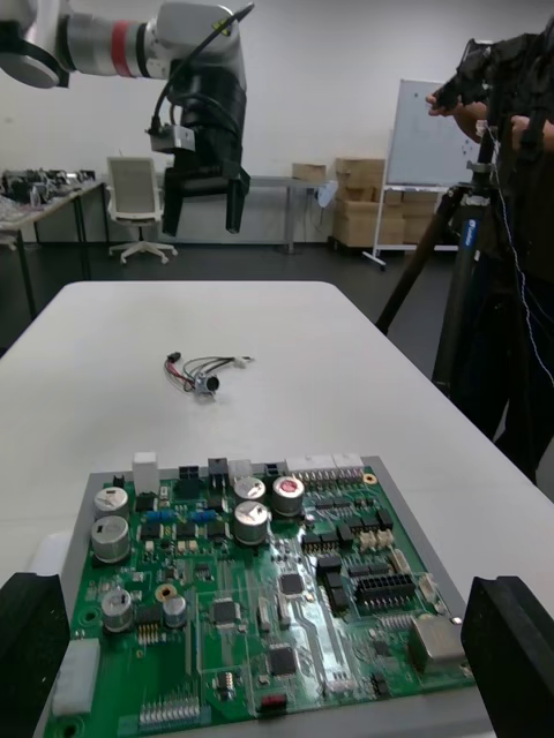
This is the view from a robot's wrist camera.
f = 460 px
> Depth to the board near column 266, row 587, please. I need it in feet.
0.7 feet
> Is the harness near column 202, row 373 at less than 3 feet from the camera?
yep
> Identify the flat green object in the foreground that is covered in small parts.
It is a circuit board with electronic components on it.
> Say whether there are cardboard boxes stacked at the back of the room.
Yes, there are.
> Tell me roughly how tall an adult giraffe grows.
An adult giraffe grows to roughly 4 to 6 metres tall.
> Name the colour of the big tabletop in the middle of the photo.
White.
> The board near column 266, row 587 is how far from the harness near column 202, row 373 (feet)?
1.6 feet
